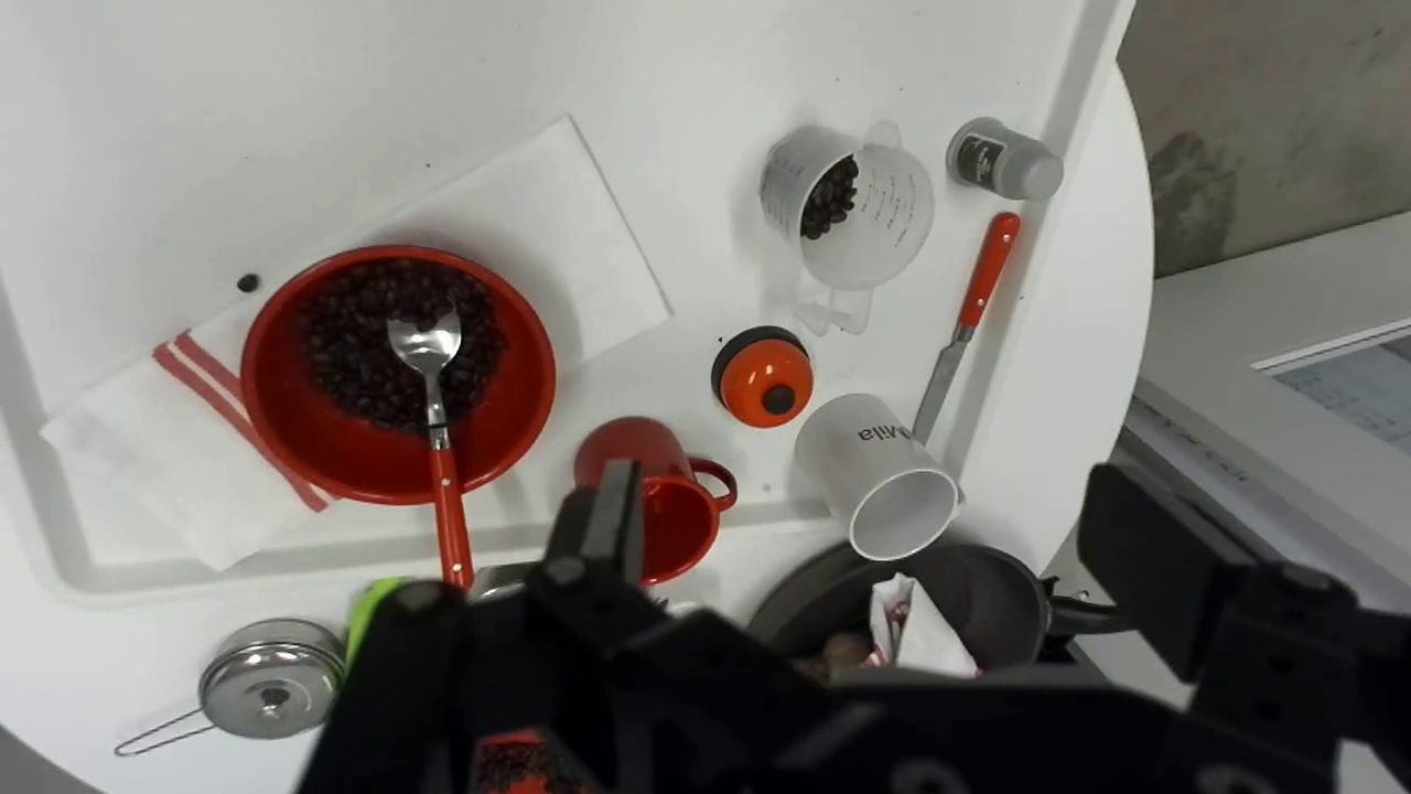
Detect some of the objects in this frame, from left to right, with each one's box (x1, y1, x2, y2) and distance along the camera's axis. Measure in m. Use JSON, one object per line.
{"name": "white tray", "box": [0, 0, 1133, 605], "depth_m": 0.414}
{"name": "white cloth napkin", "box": [42, 117, 669, 570], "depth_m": 0.476}
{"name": "small metal pot", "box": [115, 619, 345, 758], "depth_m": 0.554}
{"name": "red bowl", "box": [241, 246, 556, 505], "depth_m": 0.471}
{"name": "spoon with red handle", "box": [387, 311, 473, 591], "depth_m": 0.473}
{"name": "red mug", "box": [574, 417, 737, 584], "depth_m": 0.567}
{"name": "black frying pan", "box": [748, 543, 1131, 670], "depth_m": 0.753}
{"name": "clear plastic measuring cup", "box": [760, 122, 934, 335], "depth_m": 0.522}
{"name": "white mug", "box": [795, 394, 965, 561], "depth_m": 0.606}
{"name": "white cloth napkin", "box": [866, 573, 979, 677], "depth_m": 0.675}
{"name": "knife with red handle", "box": [912, 213, 1021, 444], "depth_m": 0.573}

